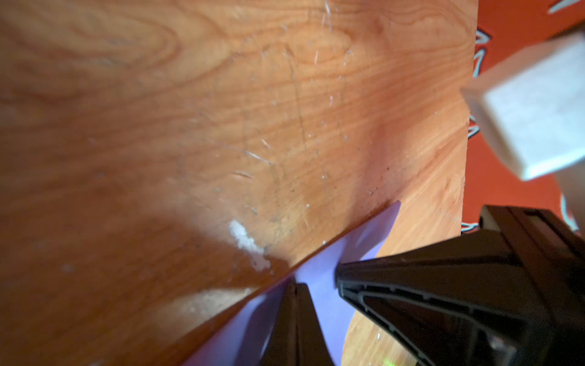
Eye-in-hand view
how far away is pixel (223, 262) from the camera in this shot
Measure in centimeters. Roughly 7.5cm.
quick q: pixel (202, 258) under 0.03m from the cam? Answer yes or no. No.
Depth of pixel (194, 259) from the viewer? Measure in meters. Roughly 0.068m.
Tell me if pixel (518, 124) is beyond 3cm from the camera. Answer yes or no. Yes.
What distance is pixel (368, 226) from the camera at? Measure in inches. Roughly 5.7in.
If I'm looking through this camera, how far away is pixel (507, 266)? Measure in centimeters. Roughly 8.4cm.
